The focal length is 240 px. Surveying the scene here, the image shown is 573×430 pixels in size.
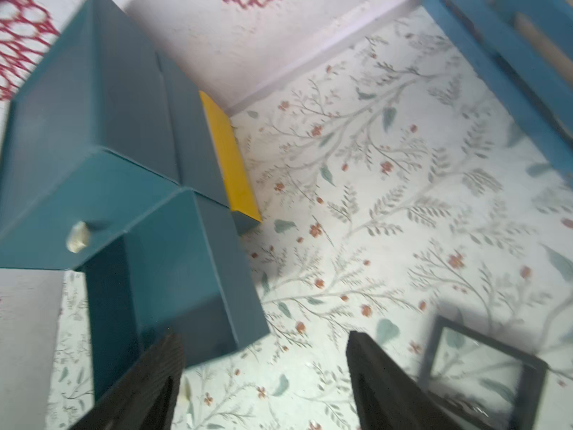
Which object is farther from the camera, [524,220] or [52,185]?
[524,220]

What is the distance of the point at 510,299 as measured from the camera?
231 mm

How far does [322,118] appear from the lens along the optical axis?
1.133 feet

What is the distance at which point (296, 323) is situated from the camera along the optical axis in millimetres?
296

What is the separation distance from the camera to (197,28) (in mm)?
331

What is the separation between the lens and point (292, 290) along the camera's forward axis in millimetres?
307

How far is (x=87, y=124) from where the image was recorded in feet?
0.504

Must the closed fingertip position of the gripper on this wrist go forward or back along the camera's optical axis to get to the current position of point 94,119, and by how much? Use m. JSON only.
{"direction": "forward", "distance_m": 0.058}

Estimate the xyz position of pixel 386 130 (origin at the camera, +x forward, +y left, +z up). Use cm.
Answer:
(30.6, -12.1, 9.7)

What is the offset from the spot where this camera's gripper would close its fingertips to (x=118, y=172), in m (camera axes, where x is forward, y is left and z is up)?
(0.071, 0.117, 0.078)

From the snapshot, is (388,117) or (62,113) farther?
(388,117)

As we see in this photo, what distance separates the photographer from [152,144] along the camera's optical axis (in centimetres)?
18.9

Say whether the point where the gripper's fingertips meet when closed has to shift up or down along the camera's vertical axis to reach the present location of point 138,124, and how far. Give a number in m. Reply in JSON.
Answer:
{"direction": "up", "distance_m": 0.117}

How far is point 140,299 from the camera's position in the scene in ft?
0.976

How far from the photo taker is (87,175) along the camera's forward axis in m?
0.157

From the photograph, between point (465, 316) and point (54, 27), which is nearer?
point (465, 316)

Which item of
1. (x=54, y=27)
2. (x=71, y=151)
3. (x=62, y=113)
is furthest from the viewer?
(x=54, y=27)

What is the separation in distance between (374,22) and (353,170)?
0.211m

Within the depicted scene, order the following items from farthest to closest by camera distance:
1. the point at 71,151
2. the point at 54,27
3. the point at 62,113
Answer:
the point at 54,27 > the point at 62,113 > the point at 71,151

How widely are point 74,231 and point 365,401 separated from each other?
0.817 ft

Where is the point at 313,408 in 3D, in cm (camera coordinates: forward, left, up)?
(26.9, -2.8, -19.7)

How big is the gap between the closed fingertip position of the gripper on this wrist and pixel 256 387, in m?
0.252

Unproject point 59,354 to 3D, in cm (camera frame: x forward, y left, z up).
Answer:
(46.9, 48.2, -27.5)

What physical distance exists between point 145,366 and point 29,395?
758 millimetres

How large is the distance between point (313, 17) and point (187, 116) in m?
0.250

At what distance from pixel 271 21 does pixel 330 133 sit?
0.182 metres

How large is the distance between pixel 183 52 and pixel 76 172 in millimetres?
290
